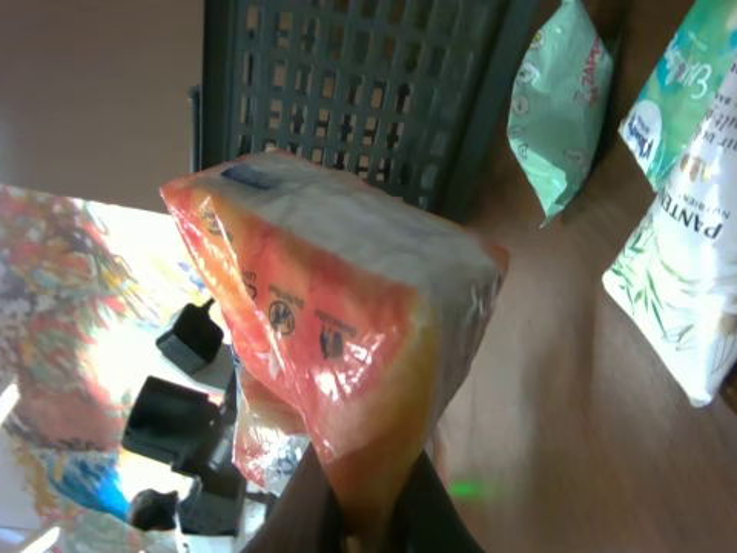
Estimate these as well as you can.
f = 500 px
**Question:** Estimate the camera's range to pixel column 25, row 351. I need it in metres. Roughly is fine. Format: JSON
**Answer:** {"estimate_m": 2.96}

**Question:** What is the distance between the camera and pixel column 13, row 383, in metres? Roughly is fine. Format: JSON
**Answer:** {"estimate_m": 3.08}

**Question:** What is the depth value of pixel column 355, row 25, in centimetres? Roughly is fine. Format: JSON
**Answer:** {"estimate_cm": 42}

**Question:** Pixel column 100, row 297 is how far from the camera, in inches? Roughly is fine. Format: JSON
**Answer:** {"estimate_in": 111}

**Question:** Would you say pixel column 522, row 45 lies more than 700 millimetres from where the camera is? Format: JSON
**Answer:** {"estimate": false}

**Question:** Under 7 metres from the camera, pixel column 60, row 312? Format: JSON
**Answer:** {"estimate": true}

